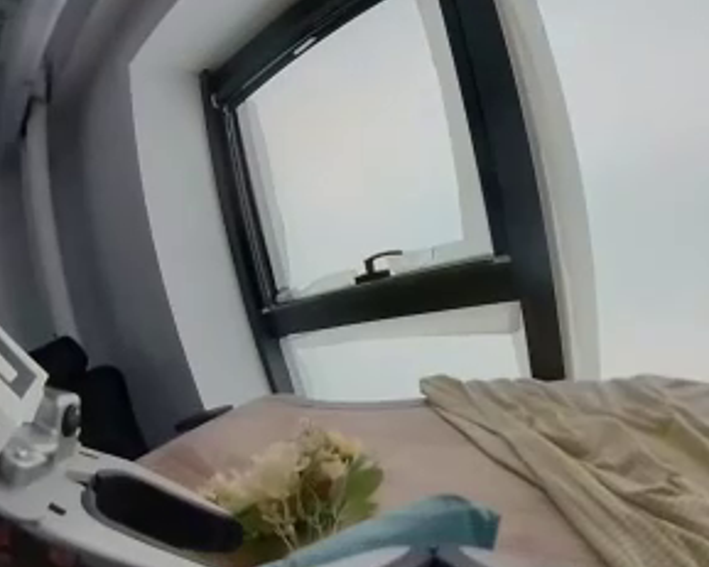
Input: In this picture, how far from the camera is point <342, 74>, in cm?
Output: 101.6 centimetres
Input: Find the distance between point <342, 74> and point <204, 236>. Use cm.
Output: 62.4 centimetres
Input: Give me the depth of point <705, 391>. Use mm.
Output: 296 millimetres
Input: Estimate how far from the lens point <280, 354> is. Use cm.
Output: 127.1 centimetres
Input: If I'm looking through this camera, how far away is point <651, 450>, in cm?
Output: 23.2 centimetres
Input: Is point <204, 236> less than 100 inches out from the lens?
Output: yep
